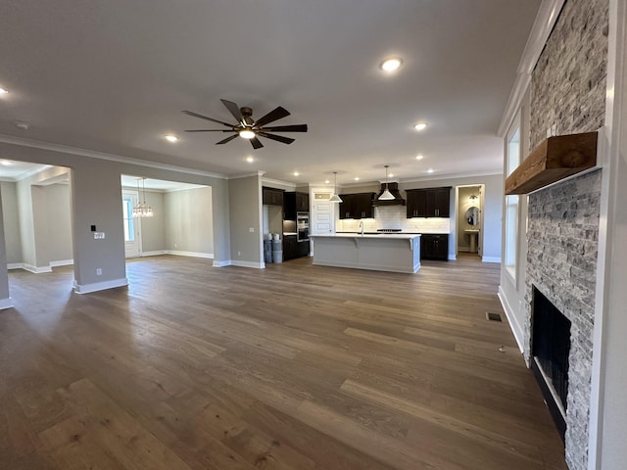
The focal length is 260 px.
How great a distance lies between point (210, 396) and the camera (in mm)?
2051

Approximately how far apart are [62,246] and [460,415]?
11.0m

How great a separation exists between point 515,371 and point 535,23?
280 centimetres

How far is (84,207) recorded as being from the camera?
5059mm

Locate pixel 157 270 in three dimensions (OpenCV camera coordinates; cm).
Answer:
(-442, 101, 732)

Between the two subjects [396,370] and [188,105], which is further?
[188,105]

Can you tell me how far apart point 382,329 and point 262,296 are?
2.33 meters

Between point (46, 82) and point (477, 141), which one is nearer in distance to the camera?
point (46, 82)

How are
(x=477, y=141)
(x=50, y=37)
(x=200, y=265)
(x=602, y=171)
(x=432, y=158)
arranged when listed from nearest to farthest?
(x=602, y=171) → (x=50, y=37) → (x=477, y=141) → (x=432, y=158) → (x=200, y=265)

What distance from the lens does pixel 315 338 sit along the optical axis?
9.84ft

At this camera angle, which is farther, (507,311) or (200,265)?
(200,265)

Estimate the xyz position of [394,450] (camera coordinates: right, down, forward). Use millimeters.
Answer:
(482, 1289, 1545)

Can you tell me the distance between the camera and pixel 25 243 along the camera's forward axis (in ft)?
24.8

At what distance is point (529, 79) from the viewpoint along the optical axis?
8.19ft

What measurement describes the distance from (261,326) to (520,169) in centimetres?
309

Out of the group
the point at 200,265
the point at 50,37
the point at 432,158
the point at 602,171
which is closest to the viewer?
the point at 602,171

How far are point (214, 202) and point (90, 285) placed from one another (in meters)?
3.59

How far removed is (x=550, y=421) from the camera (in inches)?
68.4

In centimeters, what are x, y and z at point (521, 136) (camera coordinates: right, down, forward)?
(230, -109, 286)

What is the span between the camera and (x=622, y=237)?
1.07 metres

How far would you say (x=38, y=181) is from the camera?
6.72m

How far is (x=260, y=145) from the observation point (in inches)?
145

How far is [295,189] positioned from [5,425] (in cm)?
868
